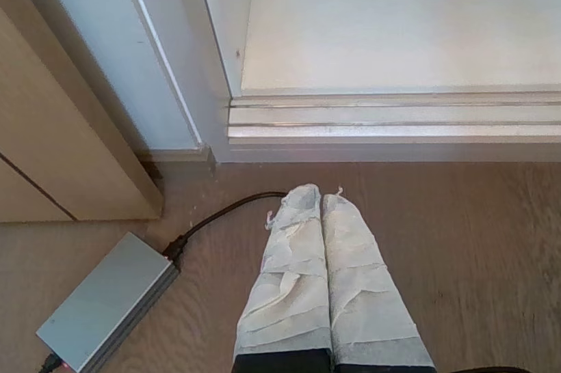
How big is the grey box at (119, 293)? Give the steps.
Actual size ≈ 20.5 cm
Opposite edges: (60, 358), (157, 252)
Size in the image = √((157 - 60)² + (358 - 252)²) = 144 px
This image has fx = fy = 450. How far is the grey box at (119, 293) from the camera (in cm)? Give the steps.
Depth = focal length × actual size / size in the image = 450 × 20.5 / 144 = 64.1 cm
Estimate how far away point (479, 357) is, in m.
0.662
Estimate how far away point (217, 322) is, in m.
0.709
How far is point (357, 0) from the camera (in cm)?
89.0
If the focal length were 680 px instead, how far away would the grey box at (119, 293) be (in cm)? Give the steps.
Depth = focal length × actual size / size in the image = 680 × 20.5 / 144 = 96.8 cm
